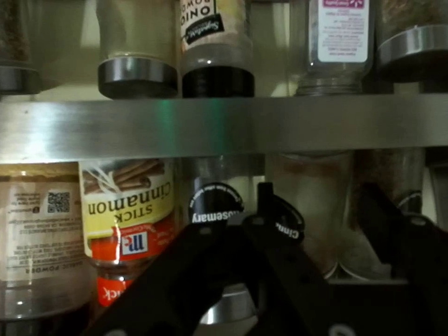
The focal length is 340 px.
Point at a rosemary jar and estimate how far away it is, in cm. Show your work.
Position in the image: (136, 21)
Endpoints: (100, 49), (175, 48)
Apparent size = √((175 - 100)² + (49 - 48)²) = 75 px
Actual size ≈ 4.0 cm
Distance from the camera = focal length × actual size / apparent size = 340 × 4.0 / 75 = 18.1 cm
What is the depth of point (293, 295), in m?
0.081
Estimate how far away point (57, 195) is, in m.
0.168
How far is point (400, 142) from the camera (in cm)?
15.3
